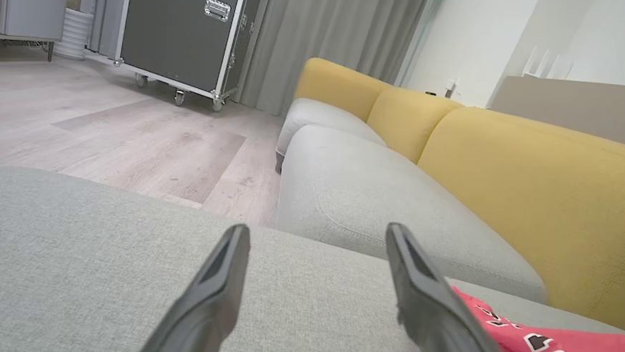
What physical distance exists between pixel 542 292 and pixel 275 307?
711mm

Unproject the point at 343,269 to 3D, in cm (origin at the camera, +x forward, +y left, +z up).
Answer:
(38.7, -3.6, -10.6)

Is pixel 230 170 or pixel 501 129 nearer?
pixel 501 129

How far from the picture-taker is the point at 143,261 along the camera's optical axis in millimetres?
286

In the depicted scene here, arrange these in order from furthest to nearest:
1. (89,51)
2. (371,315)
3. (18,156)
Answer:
(89,51) > (18,156) > (371,315)

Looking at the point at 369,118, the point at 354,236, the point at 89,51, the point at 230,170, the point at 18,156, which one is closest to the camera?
the point at 354,236

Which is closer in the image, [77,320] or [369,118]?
[77,320]

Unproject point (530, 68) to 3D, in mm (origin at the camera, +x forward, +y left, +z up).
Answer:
(1832, -1130, 557)

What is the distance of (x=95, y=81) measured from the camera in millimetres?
2359

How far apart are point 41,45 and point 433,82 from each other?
2.95 meters

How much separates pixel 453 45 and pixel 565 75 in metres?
0.98

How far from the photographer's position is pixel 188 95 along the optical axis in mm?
2908

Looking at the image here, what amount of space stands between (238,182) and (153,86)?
1703 millimetres

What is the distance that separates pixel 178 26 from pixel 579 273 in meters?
2.50

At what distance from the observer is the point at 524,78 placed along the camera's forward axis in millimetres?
1695

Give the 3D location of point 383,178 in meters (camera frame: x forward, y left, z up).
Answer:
(0.964, -0.197, -0.008)

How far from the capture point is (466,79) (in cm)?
220.5

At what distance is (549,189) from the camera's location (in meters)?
0.89

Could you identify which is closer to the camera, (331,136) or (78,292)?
(78,292)

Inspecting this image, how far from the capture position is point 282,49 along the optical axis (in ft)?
11.47

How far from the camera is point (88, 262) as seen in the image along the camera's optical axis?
263mm

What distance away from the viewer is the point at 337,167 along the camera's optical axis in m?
0.95

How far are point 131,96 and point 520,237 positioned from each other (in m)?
2.30
